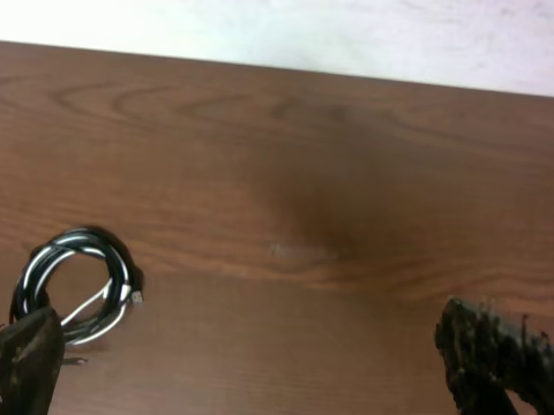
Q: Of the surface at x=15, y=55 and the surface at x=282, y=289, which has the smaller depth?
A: the surface at x=282, y=289
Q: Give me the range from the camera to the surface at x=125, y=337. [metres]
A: 0.402 m
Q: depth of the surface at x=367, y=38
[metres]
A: 0.551 m
